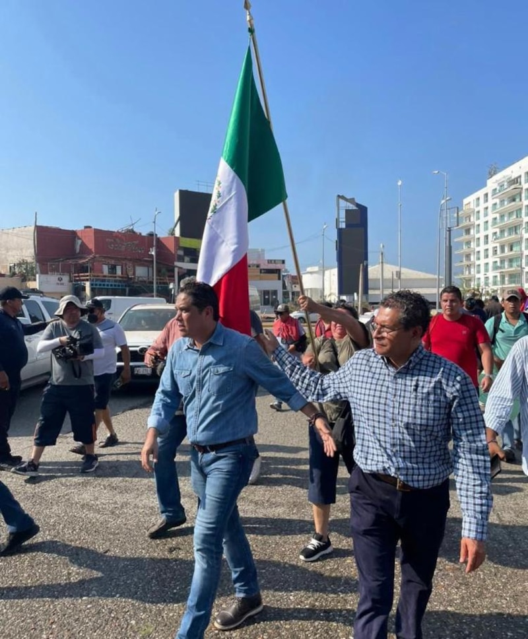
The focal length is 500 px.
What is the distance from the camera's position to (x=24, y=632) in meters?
2.85

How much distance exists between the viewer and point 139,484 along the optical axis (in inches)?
203

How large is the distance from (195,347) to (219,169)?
166cm

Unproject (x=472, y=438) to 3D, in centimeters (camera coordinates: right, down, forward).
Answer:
(90, 51, 216)

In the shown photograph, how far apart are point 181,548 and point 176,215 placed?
2261 inches

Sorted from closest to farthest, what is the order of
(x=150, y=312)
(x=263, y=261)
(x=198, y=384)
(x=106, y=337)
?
(x=198, y=384), (x=106, y=337), (x=150, y=312), (x=263, y=261)

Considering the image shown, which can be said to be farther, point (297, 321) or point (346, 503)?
point (297, 321)

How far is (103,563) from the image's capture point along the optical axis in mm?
3594

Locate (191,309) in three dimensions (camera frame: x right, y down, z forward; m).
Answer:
(-0.39, -0.05, 2.69)

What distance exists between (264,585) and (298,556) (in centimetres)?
44

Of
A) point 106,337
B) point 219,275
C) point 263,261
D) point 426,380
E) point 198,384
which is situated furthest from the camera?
point 263,261

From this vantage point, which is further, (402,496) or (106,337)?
(106,337)

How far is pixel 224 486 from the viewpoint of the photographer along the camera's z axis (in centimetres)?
260

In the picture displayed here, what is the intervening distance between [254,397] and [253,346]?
305 mm

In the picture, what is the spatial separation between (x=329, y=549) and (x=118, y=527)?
5.74 feet

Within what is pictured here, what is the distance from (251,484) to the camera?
17.0ft

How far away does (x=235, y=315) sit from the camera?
3699 millimetres

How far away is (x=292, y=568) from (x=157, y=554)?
1.00m

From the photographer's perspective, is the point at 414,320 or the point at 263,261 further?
the point at 263,261

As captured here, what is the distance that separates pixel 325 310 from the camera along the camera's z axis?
327cm

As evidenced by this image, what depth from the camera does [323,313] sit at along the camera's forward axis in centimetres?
328

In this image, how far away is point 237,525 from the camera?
2.88m

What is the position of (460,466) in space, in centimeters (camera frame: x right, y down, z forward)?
(86, 64, 220)
